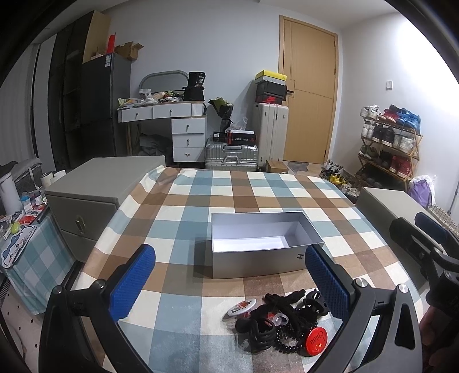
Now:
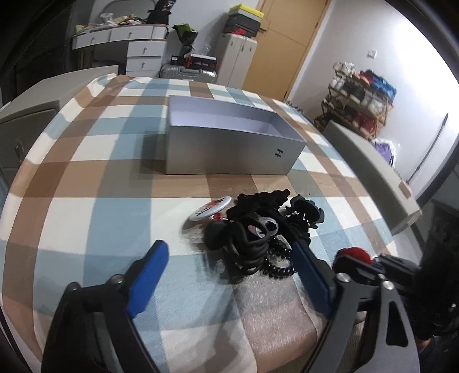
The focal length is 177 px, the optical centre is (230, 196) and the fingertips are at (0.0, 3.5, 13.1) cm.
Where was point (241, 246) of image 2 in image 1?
[256, 335]
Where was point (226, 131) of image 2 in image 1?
[255, 252]
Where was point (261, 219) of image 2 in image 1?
[272, 318]
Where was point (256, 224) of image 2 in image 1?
[267, 323]
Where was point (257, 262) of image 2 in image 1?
[269, 343]
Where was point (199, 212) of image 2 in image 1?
[233, 310]
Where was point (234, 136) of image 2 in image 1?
[262, 254]
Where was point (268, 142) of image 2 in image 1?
[290, 251]
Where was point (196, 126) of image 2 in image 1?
[232, 251]
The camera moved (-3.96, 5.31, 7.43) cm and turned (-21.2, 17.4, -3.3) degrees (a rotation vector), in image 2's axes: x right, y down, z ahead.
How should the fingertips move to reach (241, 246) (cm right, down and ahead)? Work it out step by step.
In image 1: (256, 335)
Lens distortion: too large to triangulate
Depth by eye ≈ 12.1 cm
Right of the camera = (x - centre x) · depth / focal length = (241 - 230) · 12.1 / 177 = 0.8 cm
Down from the camera = (y - centre y) · depth / focal length = (246 - 196) · 12.1 / 177 = 3.4 cm
Offset = (right, down, depth) - fingertips = (0.8, 3.4, 12.1) - (0.0, 3.5, 13.1) = (0.8, -0.1, -1.0) cm
Would closing now pinch that exact spot? yes
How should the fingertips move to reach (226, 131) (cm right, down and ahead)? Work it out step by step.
In image 1: (255, 252)
Lens distortion: too large to triangulate
Depth by eye ≈ 17.4 cm
Right of the camera ≈ -0.4 cm
Down from the camera ≈ -6.7 cm
Offset = (right, down, depth) - fingertips = (-0.4, -6.7, 17.4) - (0.0, 3.5, 13.1) = (-0.4, -10.2, 4.3) cm
Would closing now pinch that exact spot? no
